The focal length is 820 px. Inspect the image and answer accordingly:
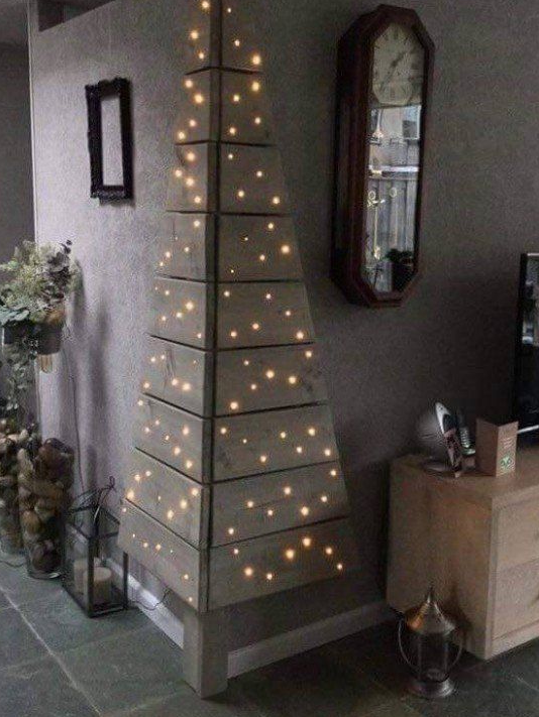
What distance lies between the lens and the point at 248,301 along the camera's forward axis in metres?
2.34

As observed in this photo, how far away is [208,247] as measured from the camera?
2278 mm

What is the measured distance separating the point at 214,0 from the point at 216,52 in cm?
14

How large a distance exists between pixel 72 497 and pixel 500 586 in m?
1.78

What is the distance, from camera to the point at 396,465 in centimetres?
279

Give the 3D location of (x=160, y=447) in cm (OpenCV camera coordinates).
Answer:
(-33, 27, 250)

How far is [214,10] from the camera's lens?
7.21 feet

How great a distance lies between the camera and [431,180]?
2.76 meters

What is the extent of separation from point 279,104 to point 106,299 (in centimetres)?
110

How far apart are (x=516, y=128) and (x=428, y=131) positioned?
1.63ft

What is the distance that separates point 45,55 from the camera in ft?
11.1

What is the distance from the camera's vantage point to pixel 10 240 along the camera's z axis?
15.3ft

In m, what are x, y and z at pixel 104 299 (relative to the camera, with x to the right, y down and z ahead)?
(-0.63, -0.23, 3.14)

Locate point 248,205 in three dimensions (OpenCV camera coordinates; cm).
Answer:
(-6, -44, 232)

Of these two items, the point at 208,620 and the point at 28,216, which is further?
the point at 28,216

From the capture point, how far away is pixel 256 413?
2.39 m

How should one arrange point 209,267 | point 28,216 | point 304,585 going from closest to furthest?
point 209,267 → point 304,585 → point 28,216

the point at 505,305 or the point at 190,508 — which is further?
the point at 505,305

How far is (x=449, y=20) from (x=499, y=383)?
1.32 metres

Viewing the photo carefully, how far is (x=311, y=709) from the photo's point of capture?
2.48 meters

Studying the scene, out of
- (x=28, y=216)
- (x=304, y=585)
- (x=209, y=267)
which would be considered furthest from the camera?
(x=28, y=216)

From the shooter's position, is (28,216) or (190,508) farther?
(28,216)

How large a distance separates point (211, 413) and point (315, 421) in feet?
1.16
